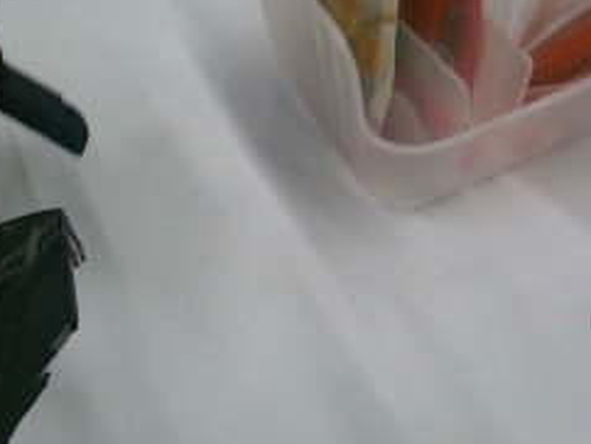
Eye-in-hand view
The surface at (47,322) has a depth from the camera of 0.08 metres.
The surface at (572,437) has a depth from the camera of 0.18 metres.
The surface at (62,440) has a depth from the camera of 0.19 metres.
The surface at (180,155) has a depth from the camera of 0.26 metres.
